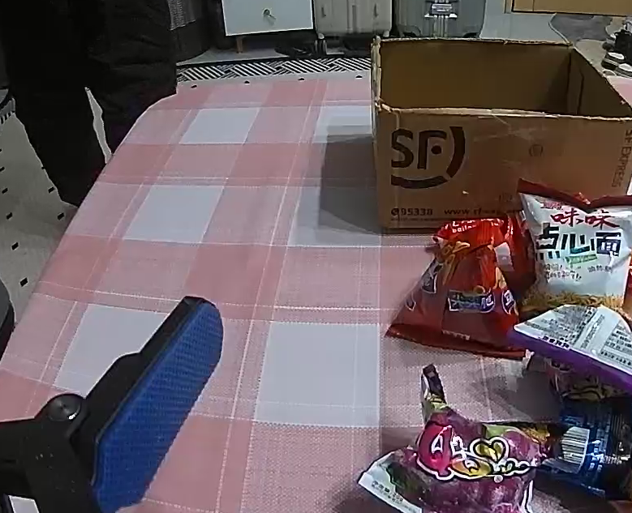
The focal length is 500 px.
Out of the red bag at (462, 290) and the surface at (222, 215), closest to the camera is the red bag at (462, 290).
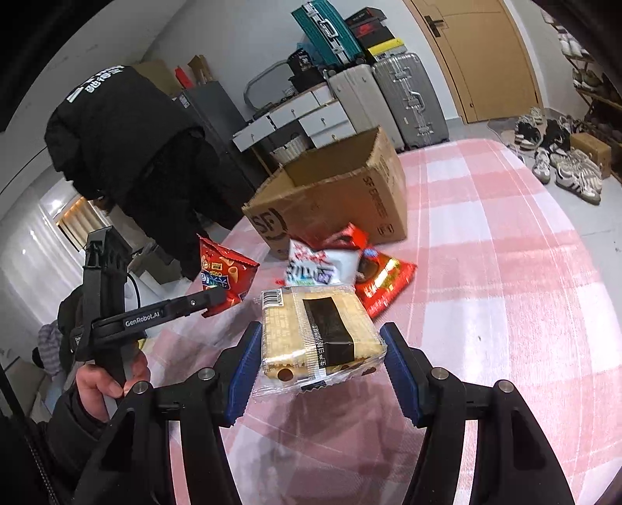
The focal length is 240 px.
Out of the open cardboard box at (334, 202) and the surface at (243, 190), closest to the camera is the open cardboard box at (334, 202).
